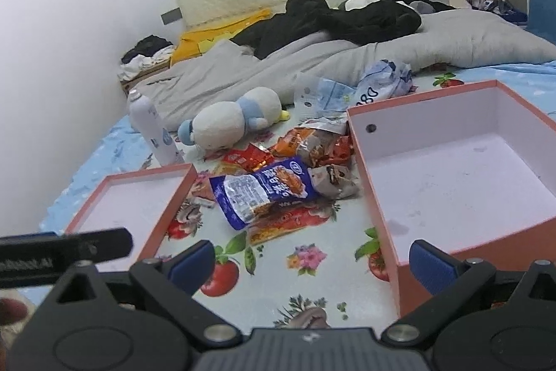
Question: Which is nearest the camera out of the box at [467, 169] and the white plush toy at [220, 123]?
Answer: the box

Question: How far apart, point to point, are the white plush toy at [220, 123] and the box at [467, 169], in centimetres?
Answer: approx. 53 centimetres

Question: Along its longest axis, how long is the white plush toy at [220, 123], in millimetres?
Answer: approx. 262 millimetres

